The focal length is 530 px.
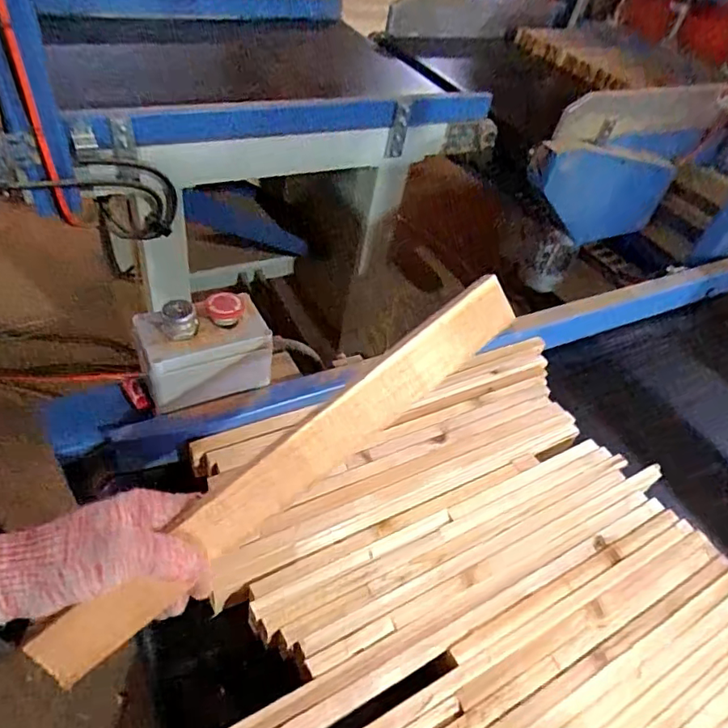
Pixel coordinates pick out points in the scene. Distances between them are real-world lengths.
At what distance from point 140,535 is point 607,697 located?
0.40 meters

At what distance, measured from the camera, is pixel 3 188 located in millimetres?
939

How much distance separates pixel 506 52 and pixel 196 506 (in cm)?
234.2

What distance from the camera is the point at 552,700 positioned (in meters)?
0.43

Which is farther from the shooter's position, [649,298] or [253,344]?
[649,298]

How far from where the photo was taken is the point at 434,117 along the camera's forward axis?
1.46 meters

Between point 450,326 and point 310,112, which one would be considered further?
point 310,112

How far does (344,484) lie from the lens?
0.54 meters

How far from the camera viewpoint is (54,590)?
330 millimetres

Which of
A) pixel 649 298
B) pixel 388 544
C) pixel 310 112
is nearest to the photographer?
pixel 388 544

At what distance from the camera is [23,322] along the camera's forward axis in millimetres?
1817

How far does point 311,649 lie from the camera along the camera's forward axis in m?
0.42

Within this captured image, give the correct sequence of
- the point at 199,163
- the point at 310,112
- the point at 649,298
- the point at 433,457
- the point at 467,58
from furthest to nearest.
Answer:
the point at 467,58 > the point at 310,112 > the point at 199,163 > the point at 649,298 > the point at 433,457

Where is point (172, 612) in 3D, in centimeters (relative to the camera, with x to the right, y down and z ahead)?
(-14.4, 18.7, 38.6)

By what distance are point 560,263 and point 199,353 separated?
5.192 feet

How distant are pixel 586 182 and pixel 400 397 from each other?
1358 millimetres

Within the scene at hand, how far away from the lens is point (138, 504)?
1.252 feet

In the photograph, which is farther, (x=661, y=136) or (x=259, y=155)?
(x=661, y=136)

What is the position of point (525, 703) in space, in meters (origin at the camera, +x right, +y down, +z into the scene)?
(0.130, 0.274, 0.427)

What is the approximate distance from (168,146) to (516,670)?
1.09 m

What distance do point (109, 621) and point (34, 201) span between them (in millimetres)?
882

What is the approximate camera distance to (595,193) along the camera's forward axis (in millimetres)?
1599

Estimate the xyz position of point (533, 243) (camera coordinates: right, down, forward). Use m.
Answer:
(0.554, -0.395, 1.803)
